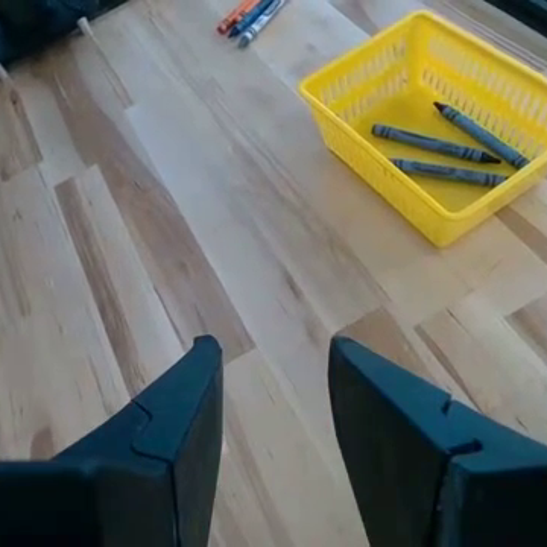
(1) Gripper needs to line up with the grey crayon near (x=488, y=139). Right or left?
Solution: right
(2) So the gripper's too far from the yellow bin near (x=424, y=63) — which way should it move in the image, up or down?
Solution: up
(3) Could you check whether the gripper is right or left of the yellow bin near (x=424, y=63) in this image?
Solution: left
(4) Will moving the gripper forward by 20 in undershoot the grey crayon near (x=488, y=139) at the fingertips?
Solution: no
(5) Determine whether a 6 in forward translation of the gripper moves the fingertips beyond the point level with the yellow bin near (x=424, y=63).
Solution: no
